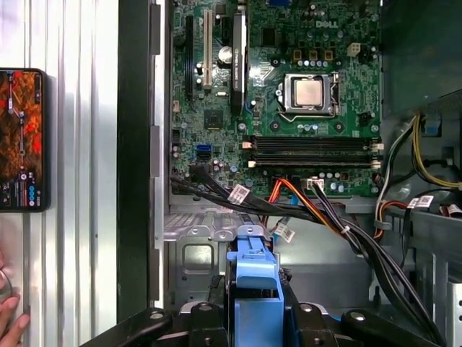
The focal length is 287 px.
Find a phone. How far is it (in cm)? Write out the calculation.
Position in the image: (22, 138)
Endpoints: (24, 67), (24, 211)
Size in the image = 211 - 67 = 144 px
Actual size ≈ 16.5 cm
Distance = focal length · actual size / size in the image = 287 · 16.5 / 144 = 32.9 cm
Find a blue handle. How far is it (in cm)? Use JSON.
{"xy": [252, 285], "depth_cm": 12.3}
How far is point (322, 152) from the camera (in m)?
0.33
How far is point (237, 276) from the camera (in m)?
0.12
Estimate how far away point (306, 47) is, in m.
0.33
